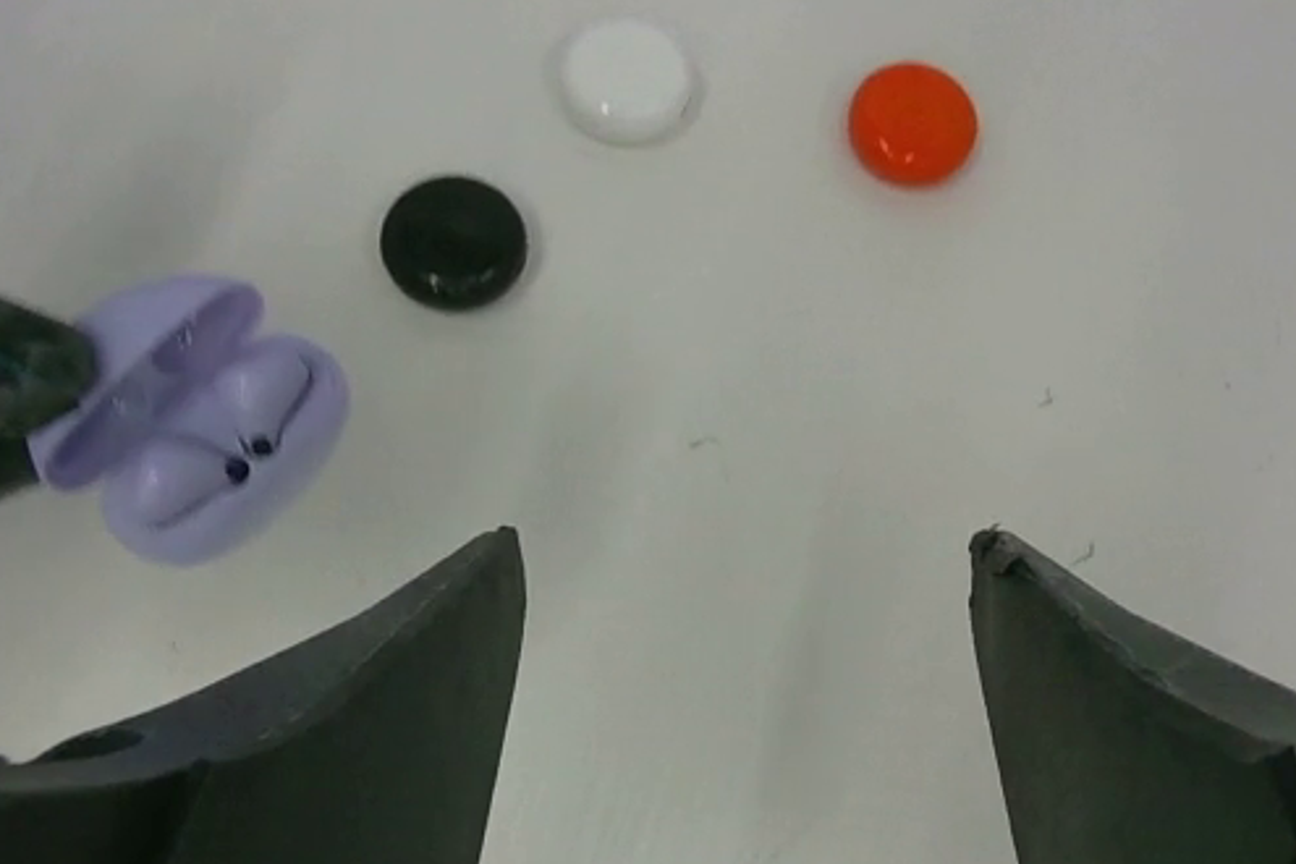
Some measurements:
- 8.3 cm of clearance, enough for the black round disc at (x=454, y=242)? True or false?
- True.
- How far should the jaws open to grab the red round disc at (x=912, y=121)?
- 4.9 cm.
- In this image, is the white round disc at (x=629, y=82) narrower than 3 cm? True or false?
- False.
- Which object has the greater depth, the white round disc at (x=629, y=82) or the open case?
- The white round disc.
- Let me know the depth of the red round disc at (x=912, y=121).
- 37.7 cm.
